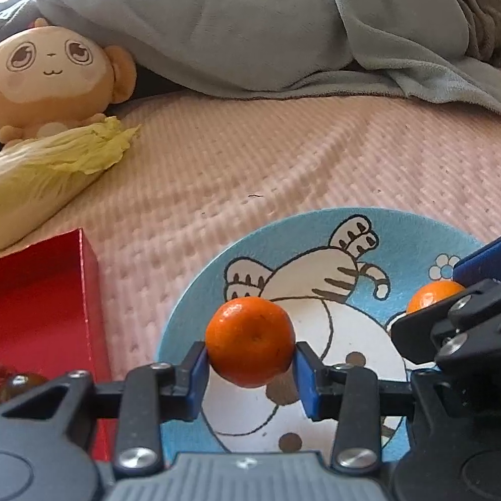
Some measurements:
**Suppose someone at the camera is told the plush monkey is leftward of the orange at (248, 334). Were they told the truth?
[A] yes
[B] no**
[A]

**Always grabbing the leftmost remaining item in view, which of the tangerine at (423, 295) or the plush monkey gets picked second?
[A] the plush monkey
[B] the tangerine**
[B]

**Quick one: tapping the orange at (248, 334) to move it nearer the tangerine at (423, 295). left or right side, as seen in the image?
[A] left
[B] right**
[A]

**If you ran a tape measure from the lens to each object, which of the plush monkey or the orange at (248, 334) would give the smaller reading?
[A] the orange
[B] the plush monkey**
[A]

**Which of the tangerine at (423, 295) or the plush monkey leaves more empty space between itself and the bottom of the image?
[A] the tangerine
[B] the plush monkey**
[B]

